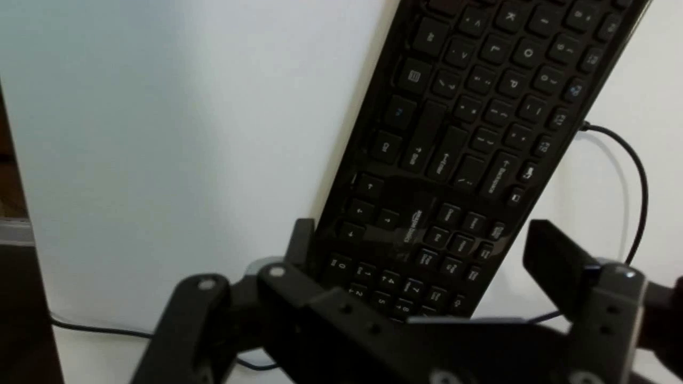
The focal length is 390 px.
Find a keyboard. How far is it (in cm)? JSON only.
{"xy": [494, 67], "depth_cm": 24.1}
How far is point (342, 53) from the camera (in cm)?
25.0
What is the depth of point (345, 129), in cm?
26.8
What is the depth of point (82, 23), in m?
0.238
